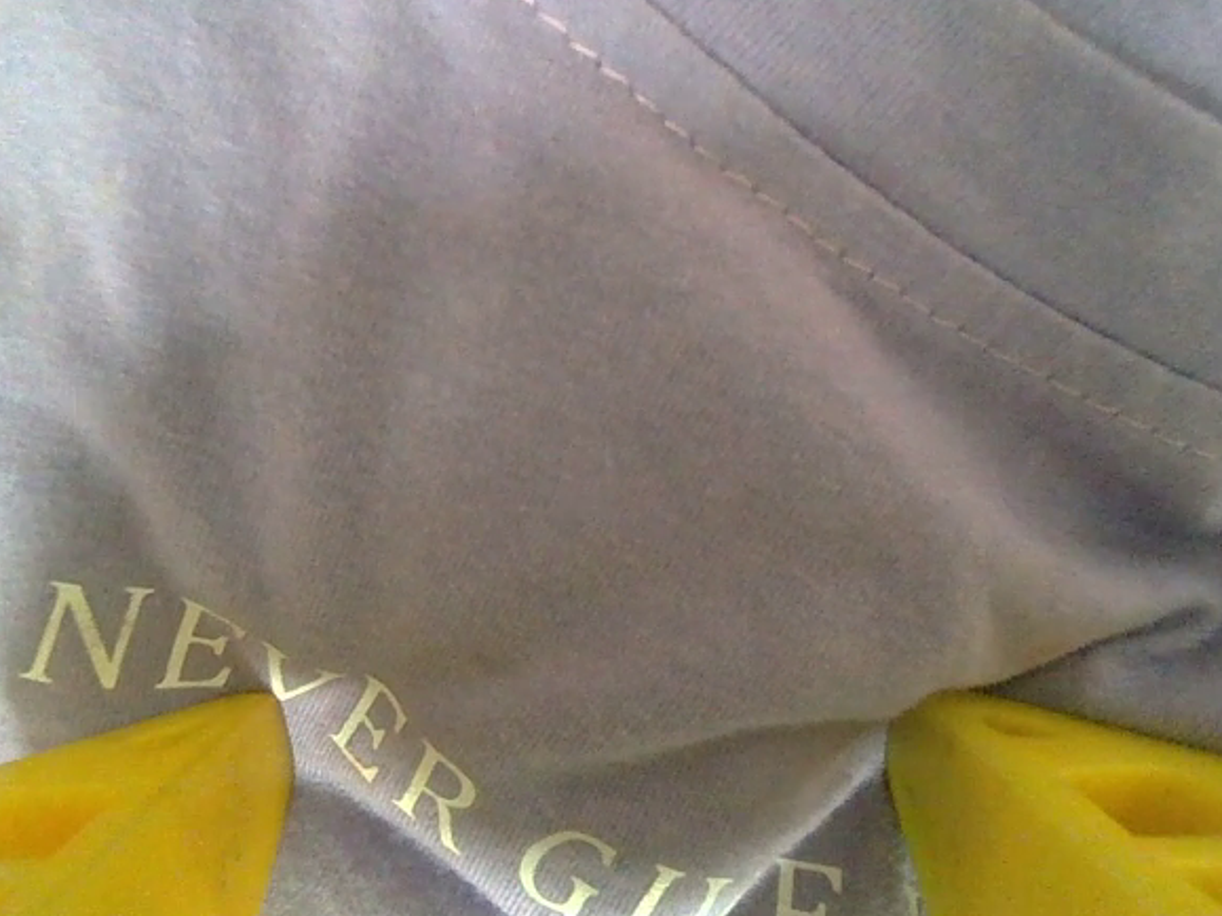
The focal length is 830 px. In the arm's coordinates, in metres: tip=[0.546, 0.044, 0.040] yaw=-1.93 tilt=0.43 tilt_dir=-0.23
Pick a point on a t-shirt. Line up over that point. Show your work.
T-shirt: pixel (564, 338)
Going straight down, the gripper lands at: (586, 726)
Error right in the picture ≈ -0.001 m
Error up in the picture ≈ 0.043 m
Picture right, in the arm's axes = (cos(yaw), sin(yaw)) = (cos(-1.93), sin(-1.93)) = (-0.352, -0.936)
Picture up, in the arm's axes = (-sin(yaw), cos(yaw)) = (0.936, -0.352)
Move = error right · picture right + error up · picture up = -0.001 · (-0.352, -0.936) + 0.043 · (0.936, -0.352) = (0.041, -0.014) m
Target = tip + move = (0.546, 0.044) + (0.041, -0.014) = (0.587, 0.030) m
Distance to move = √(0.041² + (-0.014)²) = 0.043 m
Lined up to begin with (within 0.02 m)? 0.043 ≥ 0.02, so no
